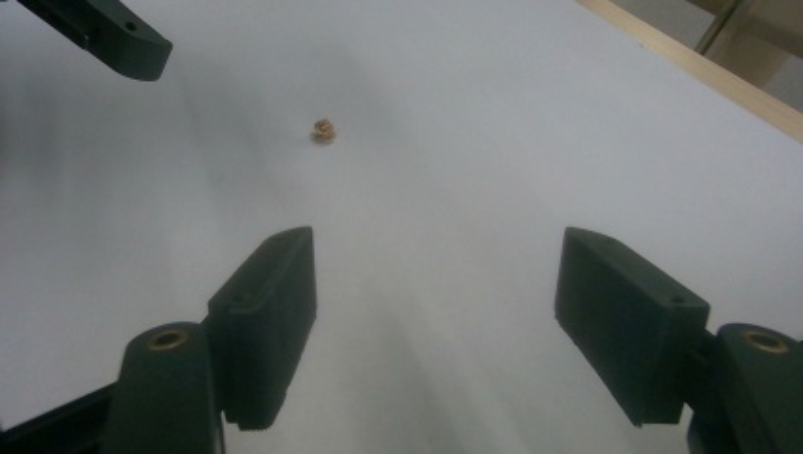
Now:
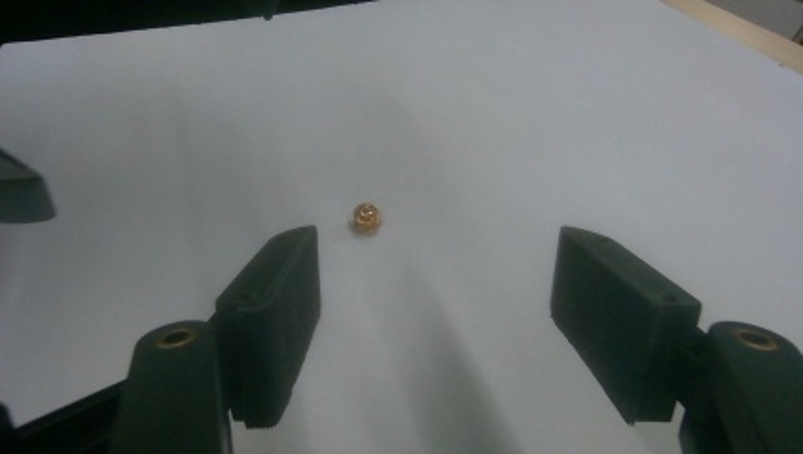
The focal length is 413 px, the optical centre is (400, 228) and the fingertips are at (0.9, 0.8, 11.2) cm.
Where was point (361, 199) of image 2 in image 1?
[320, 118]
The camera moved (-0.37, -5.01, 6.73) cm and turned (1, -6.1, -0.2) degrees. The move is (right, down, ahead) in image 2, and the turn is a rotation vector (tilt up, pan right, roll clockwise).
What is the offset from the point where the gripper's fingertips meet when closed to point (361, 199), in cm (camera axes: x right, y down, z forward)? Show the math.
Match in image 1: (320, 118)
Lens distortion: small
Corrected for the turn = (320, 118) rotated by (-1, 6.1, 0.2) degrees = (365, 127)
Shift in y = 127 - 199 = -72 px
Pixels from centre = 127 - 228 = -101 px
Depth = (focal length * move down - pixels from centre * move ahead) / shift = (413 * (-5.01) - (-101) * 6.73) / (-72) = (-2069.13 - (-679.73)) / (-72) = -1389.4 / (-72) = 19.3 cm
Right of the camera = (x - centre x) * depth / focal length = (361 - 400) * 19.3 / 413 = -1.8 cm
Down from the camera = (y - centre y) * depth / focal length = (199 - 228) * 19.3 / 413 = -1.4 cm
Offset = (right, down, depth) - fingertips = (-1.8, -1.4, 19.3) - (0.9, 0.8, 11.2) = (-2.7, -2.2, 8.1) cm
Is that point where the fingertips would close? no
